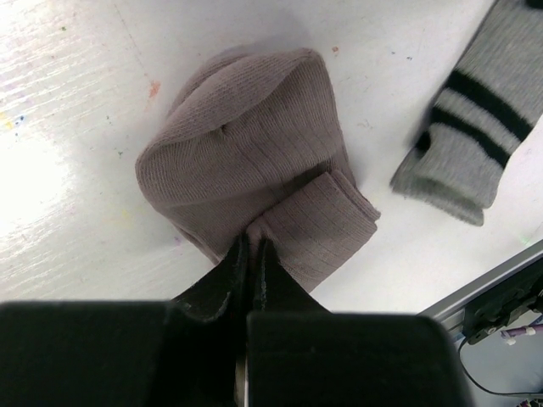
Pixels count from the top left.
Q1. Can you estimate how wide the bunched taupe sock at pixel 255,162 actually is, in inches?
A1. approximately 4.0 in

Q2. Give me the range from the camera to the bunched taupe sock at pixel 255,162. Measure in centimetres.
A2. approximately 13.2 cm

